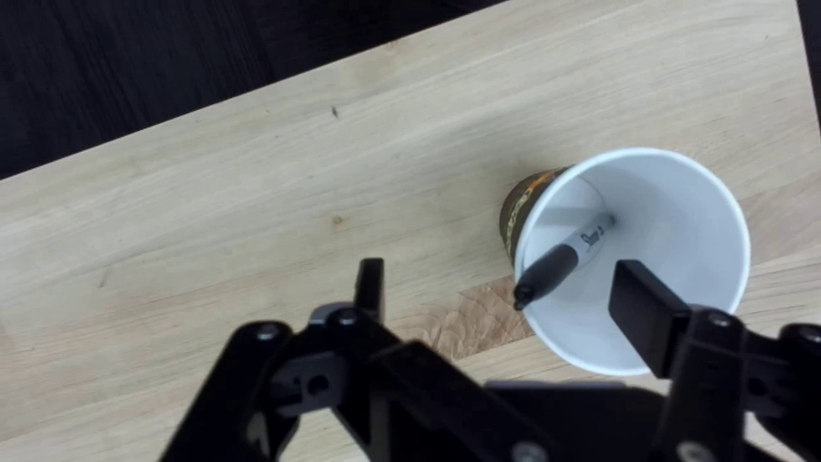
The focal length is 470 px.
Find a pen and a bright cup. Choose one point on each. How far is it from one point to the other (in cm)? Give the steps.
Pen: pixel (558, 263), depth ~ 18.3 cm
Bright cup: pixel (669, 224), depth ~ 20.6 cm
Difference across the image ~ 5.8 cm
Depth difference = 20.6 - 18.3 = 2.3 cm
Straight-line distance = sqrt(difference across the image**2 + depth difference**2) = sqrt(5.8**2 + 2.3**2) = 6.2 cm
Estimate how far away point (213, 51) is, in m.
1.100
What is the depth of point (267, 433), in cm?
9.1
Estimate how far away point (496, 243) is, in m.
0.286
